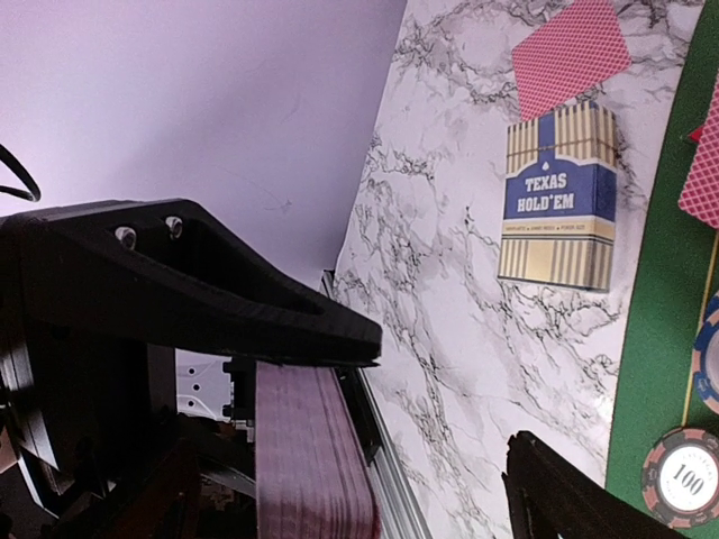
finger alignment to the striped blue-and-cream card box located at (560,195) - 101 mm right / 45 mm up
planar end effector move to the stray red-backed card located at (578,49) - 129 mm right / 124 mm up
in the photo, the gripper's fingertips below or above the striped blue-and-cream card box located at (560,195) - below
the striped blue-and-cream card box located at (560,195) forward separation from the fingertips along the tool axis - 103 mm
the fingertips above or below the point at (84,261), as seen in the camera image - below
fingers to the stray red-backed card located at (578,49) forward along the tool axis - 145 mm
